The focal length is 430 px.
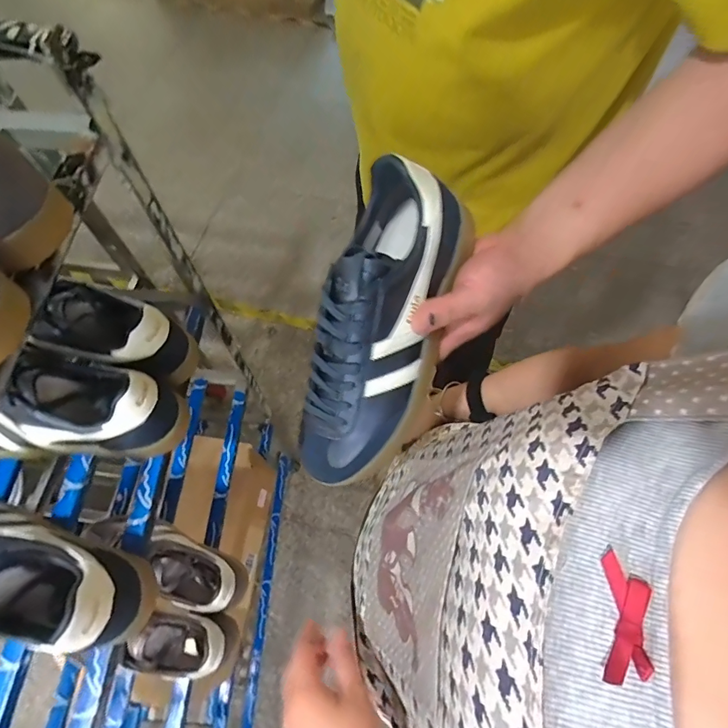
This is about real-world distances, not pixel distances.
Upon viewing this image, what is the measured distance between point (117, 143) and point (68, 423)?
26.4cm

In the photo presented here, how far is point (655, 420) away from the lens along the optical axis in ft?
0.650

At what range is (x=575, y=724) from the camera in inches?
6.47

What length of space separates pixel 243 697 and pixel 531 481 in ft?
3.983

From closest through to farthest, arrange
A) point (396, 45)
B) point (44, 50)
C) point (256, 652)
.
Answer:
1. point (44, 50)
2. point (396, 45)
3. point (256, 652)

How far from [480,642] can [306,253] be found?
71.28 inches

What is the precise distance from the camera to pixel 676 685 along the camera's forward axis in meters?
0.150

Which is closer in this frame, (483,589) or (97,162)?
(483,589)

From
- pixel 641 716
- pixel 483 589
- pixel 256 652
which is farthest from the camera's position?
pixel 256 652

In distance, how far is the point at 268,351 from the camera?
1.628 metres

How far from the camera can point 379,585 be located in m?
0.365

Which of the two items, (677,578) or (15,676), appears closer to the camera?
(677,578)

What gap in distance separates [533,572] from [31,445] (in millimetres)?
493

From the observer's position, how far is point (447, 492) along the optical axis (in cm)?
29.2

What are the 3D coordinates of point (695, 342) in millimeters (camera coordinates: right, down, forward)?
(186, -12, 241)

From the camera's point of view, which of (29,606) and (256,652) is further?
(256,652)

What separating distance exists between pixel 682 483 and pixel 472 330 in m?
0.211

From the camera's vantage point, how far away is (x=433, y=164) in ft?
1.862

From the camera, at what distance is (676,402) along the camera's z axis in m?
0.195

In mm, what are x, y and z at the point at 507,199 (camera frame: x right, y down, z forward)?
(214, -244, 639)

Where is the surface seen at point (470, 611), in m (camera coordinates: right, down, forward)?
(0.054, 0.126, 0.218)

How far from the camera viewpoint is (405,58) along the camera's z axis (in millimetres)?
441

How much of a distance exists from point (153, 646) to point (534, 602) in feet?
1.864
